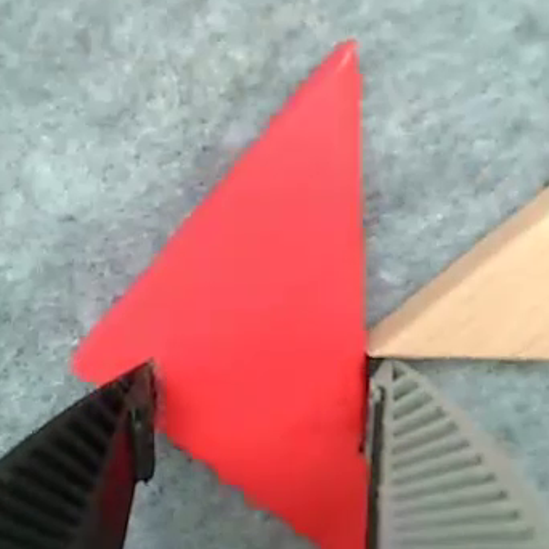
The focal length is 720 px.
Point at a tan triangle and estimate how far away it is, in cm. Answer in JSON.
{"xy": [522, 288], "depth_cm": 11.4}
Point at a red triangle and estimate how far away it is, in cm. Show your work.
Position in the image: (264, 326)
Endpoints: (113, 307), (363, 307)
Apparent size = 363 - 113 = 250 px
True size: about 4.0 cm
Distance from the camera = focal length * true size / apparent size = 720 * 4.0 / 250 = 11.5 cm
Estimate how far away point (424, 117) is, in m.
0.109
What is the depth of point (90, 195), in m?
0.115
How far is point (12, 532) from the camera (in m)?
0.090
